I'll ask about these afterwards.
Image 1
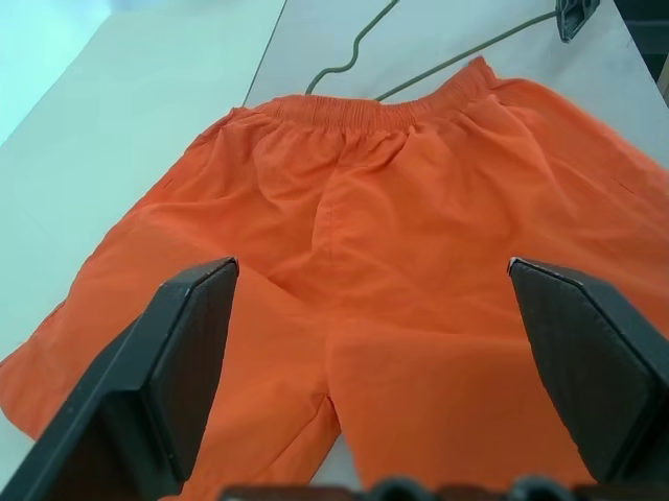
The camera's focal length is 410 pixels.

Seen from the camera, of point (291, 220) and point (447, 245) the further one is point (291, 220).
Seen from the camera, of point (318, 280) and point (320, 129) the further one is point (320, 129).
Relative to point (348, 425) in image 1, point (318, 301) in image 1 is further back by 0.054 m.
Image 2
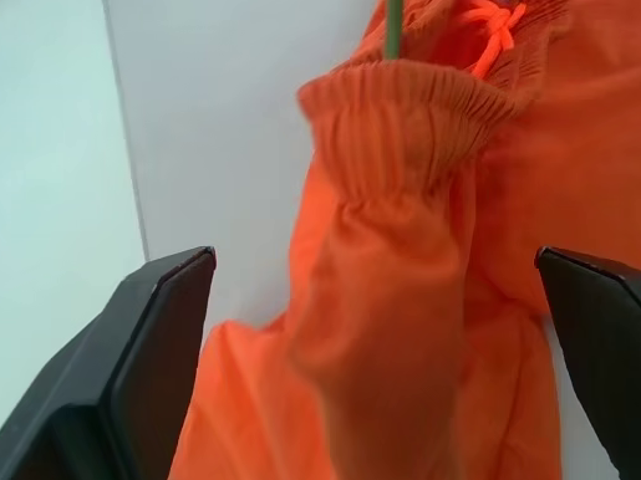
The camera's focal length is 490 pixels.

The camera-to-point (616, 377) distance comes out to 0.077 m.
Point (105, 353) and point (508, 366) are 0.139 m apart.
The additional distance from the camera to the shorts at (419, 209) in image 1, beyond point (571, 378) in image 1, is 0.213 m.
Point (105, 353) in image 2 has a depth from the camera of 0.065 m.
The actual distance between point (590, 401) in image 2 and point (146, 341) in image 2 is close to 0.076 m.
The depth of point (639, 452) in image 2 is 0.072 m.
